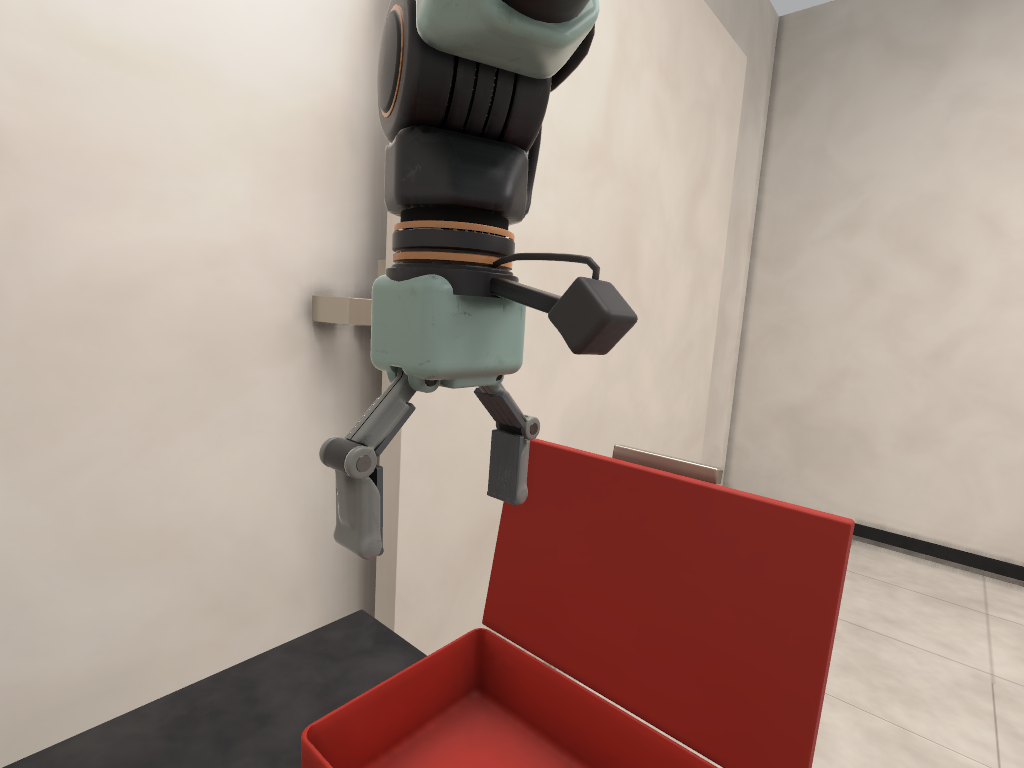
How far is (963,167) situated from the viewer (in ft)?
7.665

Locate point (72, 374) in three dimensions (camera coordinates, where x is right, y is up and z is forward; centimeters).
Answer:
(-64.0, 1.4, 76.0)

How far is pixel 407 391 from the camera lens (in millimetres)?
258

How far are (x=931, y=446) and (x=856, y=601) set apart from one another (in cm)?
92.7

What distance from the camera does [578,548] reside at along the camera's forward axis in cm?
38.5

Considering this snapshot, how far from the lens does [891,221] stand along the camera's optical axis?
2.516 meters

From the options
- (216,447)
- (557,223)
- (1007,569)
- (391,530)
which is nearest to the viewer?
(216,447)

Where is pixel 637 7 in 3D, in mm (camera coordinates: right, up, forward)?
(349, 1046, 1450)

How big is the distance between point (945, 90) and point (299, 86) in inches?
112.20

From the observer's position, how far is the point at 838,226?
2.659 m

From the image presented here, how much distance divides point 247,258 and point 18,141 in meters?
0.312

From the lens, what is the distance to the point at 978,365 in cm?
234.2

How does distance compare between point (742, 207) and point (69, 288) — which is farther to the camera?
point (742, 207)

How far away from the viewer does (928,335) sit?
245.0cm

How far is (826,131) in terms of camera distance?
2.669m

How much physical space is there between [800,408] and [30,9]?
10.241 feet

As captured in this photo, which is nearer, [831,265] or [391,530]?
[391,530]

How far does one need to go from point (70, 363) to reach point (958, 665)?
248.3 centimetres

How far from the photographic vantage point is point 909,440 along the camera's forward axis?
2520 mm

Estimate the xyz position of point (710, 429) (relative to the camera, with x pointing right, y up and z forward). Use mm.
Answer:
(1076, -247, 2828)

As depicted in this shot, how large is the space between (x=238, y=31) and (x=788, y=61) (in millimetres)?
2922

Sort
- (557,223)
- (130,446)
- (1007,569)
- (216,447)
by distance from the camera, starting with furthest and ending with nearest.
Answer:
1. (1007,569)
2. (557,223)
3. (216,447)
4. (130,446)

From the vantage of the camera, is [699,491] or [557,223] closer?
[699,491]
